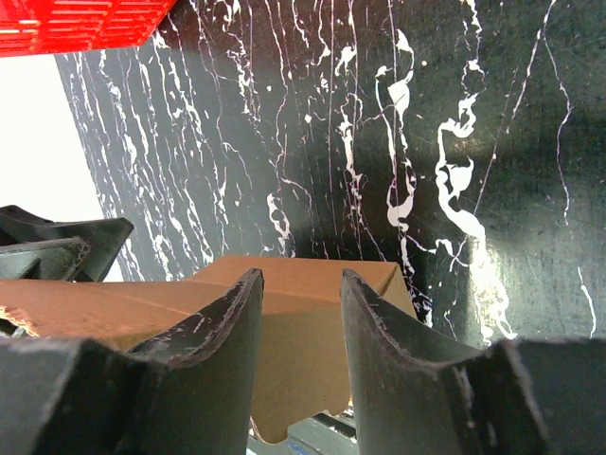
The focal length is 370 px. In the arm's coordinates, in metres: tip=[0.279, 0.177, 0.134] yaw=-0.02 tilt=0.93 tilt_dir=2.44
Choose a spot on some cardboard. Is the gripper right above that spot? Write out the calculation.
Cardboard: at (301, 381)
Where the gripper would land: (445, 216)
Offset right in the image ≈ -0.001 m
Offset up in the image ≈ -0.051 m
Image right, in the arm's axes = (cos(yaw), sin(yaw)) = (cos(-0.02), sin(-0.02)) = (1.000, -0.020)
Image up, in the arm's axes = (-sin(yaw), cos(yaw)) = (0.020, 1.000)
Move = offset right * image right + offset up * image up = -0.001 * (1.000, -0.020) + (-0.051) * (0.020, 1.000) = (-0.002, -0.051) m
Target = tip + move = (0.279, 0.177) + (-0.002, -0.051) = (0.277, 0.126) m
Distance to move = sqrt((-0.002)^2 + (-0.051)^2) = 0.051 m
Lined up (within 0.02 m)? 0.051 >= 0.02, so no
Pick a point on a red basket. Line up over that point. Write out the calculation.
Red basket: at (34, 26)
Where the gripper would land: (445, 216)
Offset right in the image ≈ -0.300 m
Offset up in the image ≈ 0.129 m
Image right, in the arm's axes = (cos(yaw), sin(yaw)) = (cos(-0.02), sin(-0.02)) = (1.000, -0.020)
Image up, in the arm's axes = (-sin(yaw), cos(yaw)) = (0.020, 1.000)
Move = offset right * image right + offset up * image up = -0.300 * (1.000, -0.020) + 0.129 * (0.020, 1.000) = (-0.297, 0.135) m
Target = tip + move = (0.279, 0.177) + (-0.297, 0.135) = (-0.018, 0.312) m
Distance to move = sqrt((-0.297)^2 + 0.135^2) = 0.326 m
Lined up before moving (within 0.02 m)? 0.326 >= 0.02, so no
